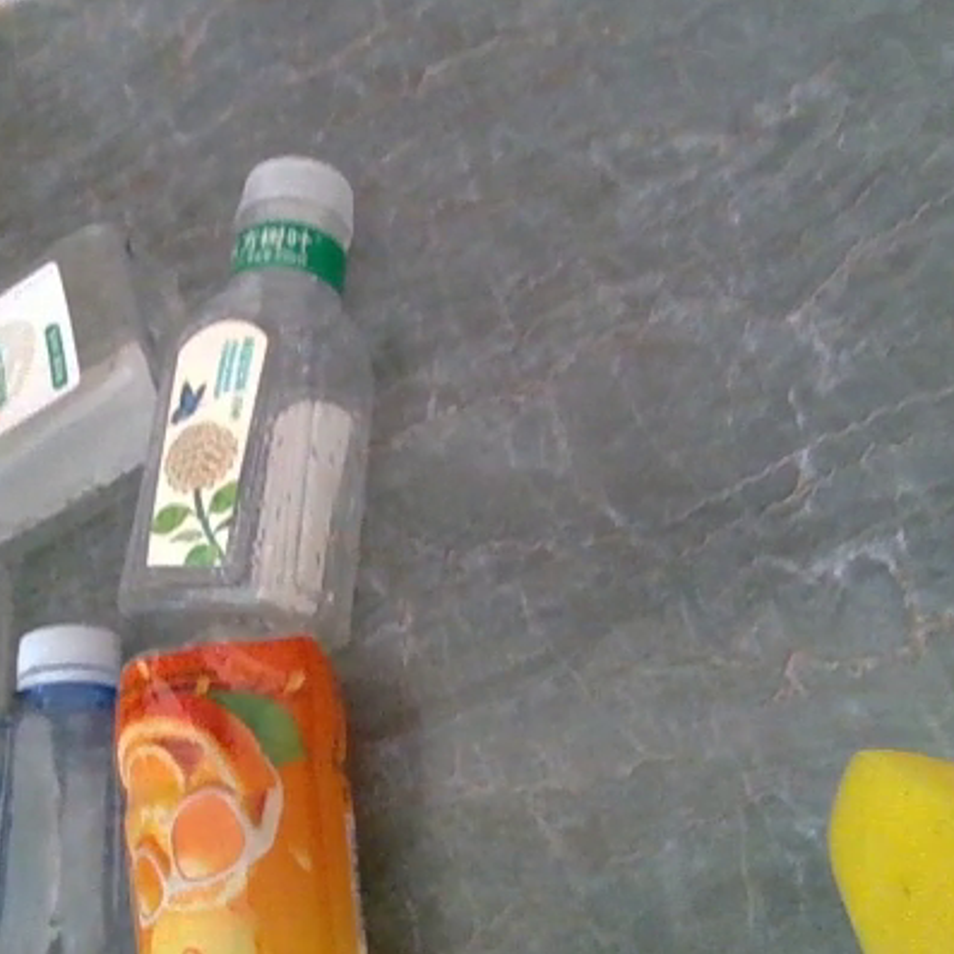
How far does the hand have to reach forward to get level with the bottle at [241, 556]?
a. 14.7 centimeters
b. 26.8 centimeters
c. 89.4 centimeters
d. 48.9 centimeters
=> a
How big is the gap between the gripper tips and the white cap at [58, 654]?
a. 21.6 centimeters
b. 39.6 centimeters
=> a
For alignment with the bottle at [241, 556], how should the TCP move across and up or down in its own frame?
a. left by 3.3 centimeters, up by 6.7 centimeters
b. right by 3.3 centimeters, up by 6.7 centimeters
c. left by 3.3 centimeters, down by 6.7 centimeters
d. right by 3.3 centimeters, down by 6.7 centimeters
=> c
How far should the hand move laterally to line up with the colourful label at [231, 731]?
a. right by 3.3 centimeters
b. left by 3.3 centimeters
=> b
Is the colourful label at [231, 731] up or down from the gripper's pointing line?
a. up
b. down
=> b
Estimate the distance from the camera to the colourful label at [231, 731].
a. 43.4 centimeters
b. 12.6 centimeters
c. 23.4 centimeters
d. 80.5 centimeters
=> c
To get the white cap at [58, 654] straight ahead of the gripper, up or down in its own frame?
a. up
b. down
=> b
